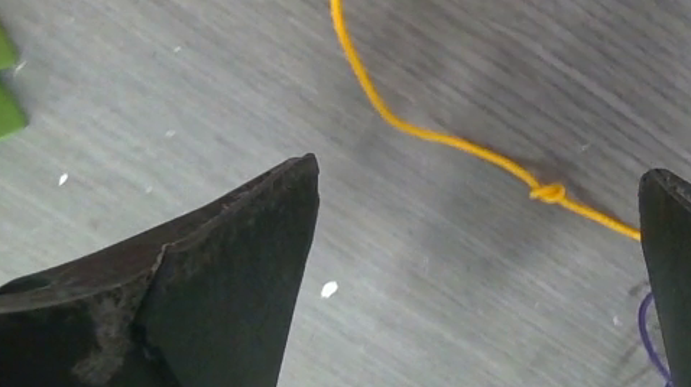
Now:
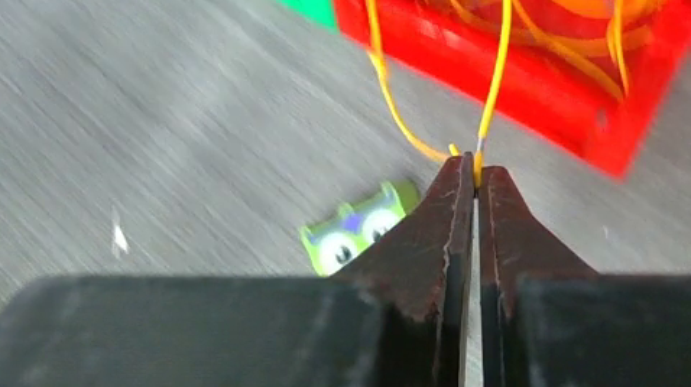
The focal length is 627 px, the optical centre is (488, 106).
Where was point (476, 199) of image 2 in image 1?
on the gripper
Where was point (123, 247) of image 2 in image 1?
out of view
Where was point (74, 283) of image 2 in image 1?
on the gripper
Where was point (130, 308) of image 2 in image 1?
on the gripper
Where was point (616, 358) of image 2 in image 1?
on the gripper
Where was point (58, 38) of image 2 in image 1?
out of view
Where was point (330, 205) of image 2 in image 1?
out of view
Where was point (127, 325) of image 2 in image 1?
on the gripper
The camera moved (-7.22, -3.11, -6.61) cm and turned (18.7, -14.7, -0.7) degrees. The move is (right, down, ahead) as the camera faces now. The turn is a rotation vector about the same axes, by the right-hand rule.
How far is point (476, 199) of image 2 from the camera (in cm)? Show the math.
Match in image 1: it moves with the camera, so can't triangulate
Estimated depth ≈ 11.9 cm
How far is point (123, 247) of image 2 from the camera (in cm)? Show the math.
Match in image 1: out of view, so can't triangulate
Estimated depth ≈ 30.9 cm
